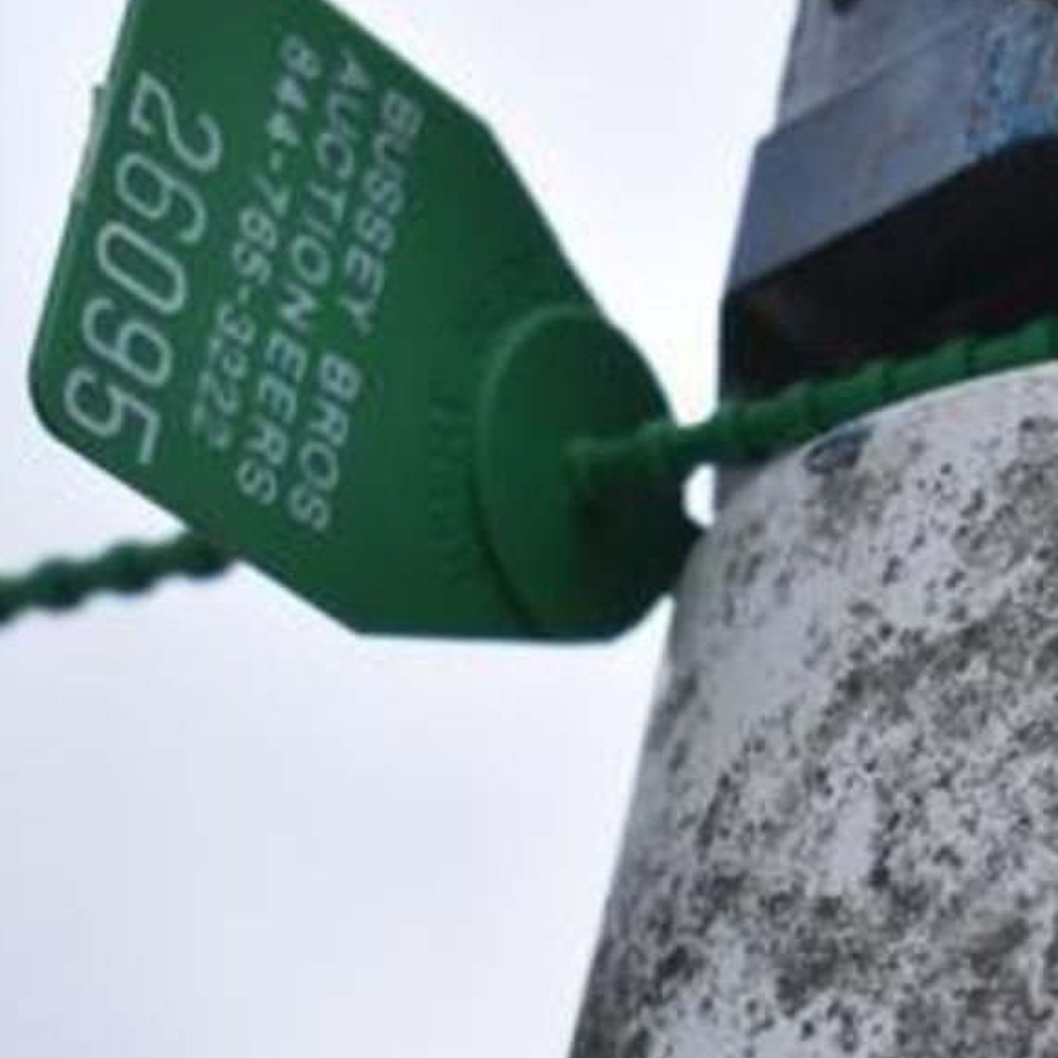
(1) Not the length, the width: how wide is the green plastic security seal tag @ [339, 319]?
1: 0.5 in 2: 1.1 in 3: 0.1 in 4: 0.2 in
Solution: 2
